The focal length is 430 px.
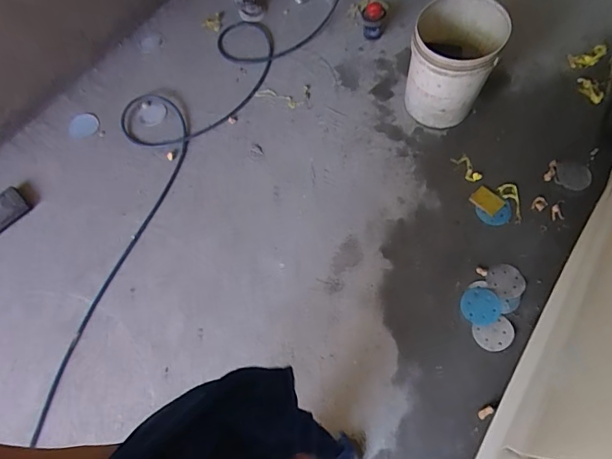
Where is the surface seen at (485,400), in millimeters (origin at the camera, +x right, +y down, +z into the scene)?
(514, 492, 1221)

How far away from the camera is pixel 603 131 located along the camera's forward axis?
158.4cm

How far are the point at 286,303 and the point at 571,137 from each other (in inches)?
49.02

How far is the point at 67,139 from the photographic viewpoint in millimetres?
1434

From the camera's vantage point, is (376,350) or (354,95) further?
(354,95)

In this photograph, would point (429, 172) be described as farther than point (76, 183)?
Yes

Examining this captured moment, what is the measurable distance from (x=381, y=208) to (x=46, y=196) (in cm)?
110.4

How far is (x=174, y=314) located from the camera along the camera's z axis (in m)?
1.333

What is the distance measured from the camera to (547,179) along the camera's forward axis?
1.526 m

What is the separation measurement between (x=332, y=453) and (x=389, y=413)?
34.13 inches

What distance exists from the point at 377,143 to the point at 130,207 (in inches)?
35.88

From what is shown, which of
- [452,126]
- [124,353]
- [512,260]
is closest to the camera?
[124,353]

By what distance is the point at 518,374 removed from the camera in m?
1.059

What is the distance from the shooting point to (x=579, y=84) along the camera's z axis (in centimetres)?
173.3

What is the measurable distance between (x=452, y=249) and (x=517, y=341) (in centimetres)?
33.7

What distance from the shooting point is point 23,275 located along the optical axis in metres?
1.321

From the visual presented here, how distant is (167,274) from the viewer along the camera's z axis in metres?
1.367

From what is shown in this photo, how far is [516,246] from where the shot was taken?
4.719ft

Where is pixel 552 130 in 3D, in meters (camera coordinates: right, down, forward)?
(0.944, -0.378, 1.628)

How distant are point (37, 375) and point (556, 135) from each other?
1941 mm

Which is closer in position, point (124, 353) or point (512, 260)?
point (124, 353)

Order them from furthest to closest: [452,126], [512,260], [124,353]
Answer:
[452,126], [512,260], [124,353]

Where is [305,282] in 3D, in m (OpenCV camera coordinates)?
(-0.003, 0.172, 1.367)
